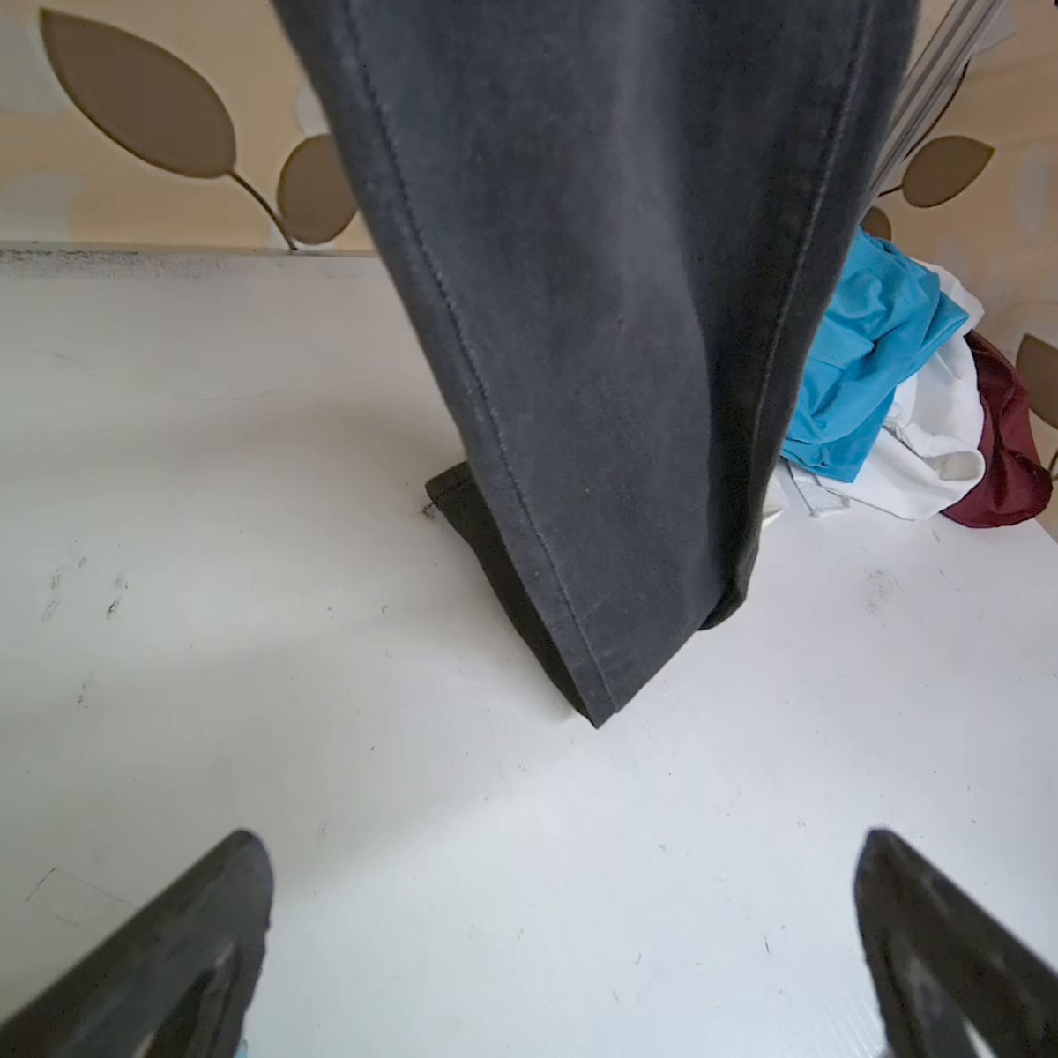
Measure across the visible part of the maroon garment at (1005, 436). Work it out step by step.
True span ≈ 16.8 cm
Endpoints: (993, 526), (1014, 371)
Apparent span = √((1014 - 993)² + (526 - 371)²) = 156 px
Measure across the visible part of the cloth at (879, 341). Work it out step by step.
True span ≈ 20.4 cm
Endpoints: (816, 473), (917, 264)
Apparent span = √((917 - 816)² + (473 - 264)²) = 232 px
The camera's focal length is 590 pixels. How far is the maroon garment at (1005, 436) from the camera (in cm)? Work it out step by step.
Distance = focal length · true span / apparent span = 590 · 16.8 / 156 = 63.5 cm
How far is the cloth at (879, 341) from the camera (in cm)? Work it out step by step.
Distance = focal length · true span / apparent span = 590 · 20.4 / 232 = 51.9 cm
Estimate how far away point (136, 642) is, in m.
0.28
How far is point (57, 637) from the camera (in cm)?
27.3
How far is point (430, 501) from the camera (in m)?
0.39
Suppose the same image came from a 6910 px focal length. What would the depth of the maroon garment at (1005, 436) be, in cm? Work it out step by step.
Distance = focal length · true span / apparent span = 6910 · 16.8 / 156 = 744.2 cm
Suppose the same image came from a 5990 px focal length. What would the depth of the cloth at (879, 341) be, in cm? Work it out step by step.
Distance = focal length · true span / apparent span = 5990 · 20.4 / 232 = 526.7 cm
